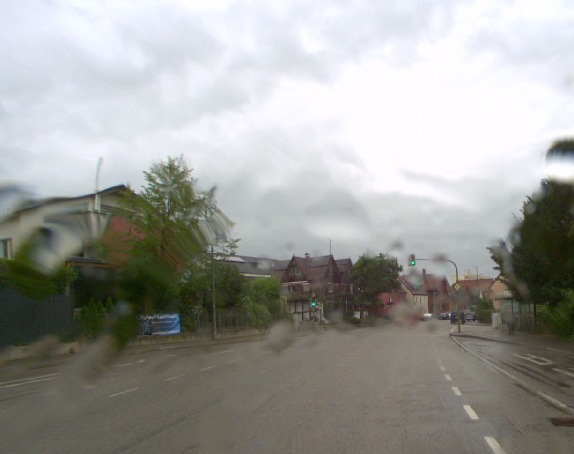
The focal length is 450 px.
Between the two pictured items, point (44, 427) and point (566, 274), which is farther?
point (566, 274)

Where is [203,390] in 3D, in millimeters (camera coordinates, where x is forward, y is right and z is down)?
(9534, -1675, 3360)

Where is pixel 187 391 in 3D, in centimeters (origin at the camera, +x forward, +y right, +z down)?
(930, -193, 328)

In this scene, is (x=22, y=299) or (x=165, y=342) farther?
(x=165, y=342)

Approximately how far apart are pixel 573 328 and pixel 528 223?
6.87 metres

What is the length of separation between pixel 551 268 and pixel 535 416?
54.6ft

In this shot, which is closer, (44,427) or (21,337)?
(44,427)

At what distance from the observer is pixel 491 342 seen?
22.2 meters

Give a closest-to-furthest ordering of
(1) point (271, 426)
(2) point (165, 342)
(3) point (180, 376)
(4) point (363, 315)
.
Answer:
(1) point (271, 426)
(3) point (180, 376)
(2) point (165, 342)
(4) point (363, 315)

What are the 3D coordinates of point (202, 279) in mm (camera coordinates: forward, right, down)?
(26158, -4365, 2944)

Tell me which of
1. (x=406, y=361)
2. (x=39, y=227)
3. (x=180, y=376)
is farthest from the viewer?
(x=39, y=227)

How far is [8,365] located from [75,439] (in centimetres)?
915

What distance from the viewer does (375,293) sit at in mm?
65531

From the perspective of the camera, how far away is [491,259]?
925 inches

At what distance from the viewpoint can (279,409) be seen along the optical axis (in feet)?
24.0

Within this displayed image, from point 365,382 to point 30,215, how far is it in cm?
2999

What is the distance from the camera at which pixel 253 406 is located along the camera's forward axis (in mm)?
7708

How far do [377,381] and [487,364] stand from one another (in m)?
4.50

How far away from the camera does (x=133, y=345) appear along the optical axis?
819 inches

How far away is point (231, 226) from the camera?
29.2 meters

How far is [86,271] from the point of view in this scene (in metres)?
21.5

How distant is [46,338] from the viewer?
55.2ft

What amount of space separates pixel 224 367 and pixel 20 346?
6.70 metres
